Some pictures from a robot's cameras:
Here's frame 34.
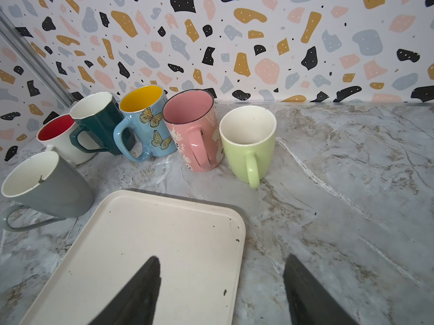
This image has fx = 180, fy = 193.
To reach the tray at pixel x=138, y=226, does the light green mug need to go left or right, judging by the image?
left
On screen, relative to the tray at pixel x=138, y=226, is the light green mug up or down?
up
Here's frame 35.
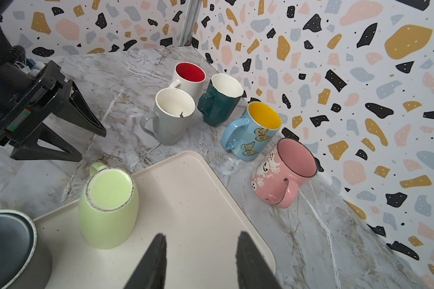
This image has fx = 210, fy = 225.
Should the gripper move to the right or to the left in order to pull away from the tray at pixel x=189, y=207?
right
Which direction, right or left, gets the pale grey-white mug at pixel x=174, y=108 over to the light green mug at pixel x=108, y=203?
left
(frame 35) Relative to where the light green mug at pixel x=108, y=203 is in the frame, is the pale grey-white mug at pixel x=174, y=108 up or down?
up
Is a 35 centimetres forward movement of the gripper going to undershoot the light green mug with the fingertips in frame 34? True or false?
false
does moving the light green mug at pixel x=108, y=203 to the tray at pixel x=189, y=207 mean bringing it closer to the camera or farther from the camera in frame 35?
farther
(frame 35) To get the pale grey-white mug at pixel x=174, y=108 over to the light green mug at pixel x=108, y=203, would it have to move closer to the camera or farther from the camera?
closer
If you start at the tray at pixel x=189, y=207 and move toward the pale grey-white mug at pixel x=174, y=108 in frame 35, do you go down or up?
up
